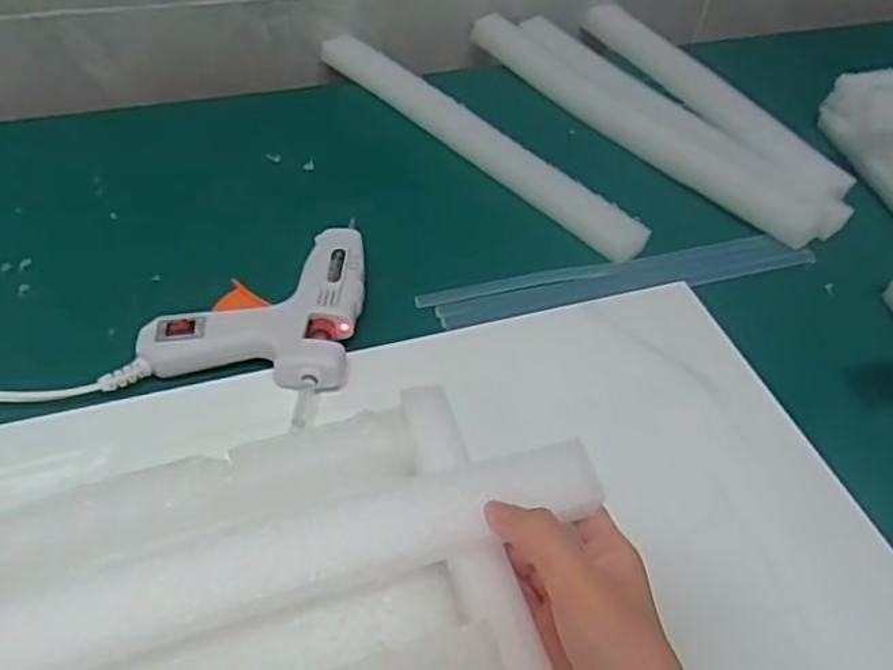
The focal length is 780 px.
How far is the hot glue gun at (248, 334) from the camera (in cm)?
43.9
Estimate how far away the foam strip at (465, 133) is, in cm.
57.8
